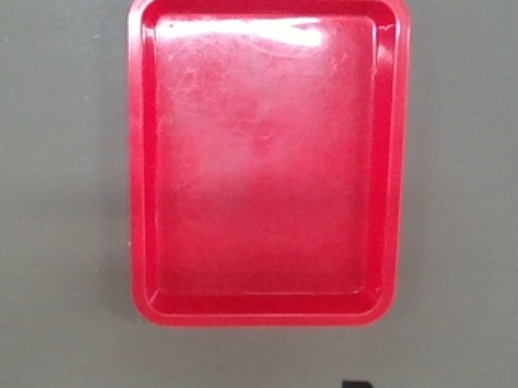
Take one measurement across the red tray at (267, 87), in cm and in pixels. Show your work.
Real span ~ 26.1 cm
Opposite edges: (131, 155), (400, 155)
Span in the image = 400 - 131 = 269 px
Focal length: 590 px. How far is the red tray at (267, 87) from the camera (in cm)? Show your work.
Distance from the camera = focal length * real span / span in the image = 590 * 26.1 / 269 = 57.2 cm
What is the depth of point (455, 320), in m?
0.63
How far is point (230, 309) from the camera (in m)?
0.60
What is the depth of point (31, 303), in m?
0.62
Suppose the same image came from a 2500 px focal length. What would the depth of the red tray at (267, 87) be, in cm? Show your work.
Distance from the camera = focal length * real span / span in the image = 2500 * 26.1 / 269 = 242.6 cm
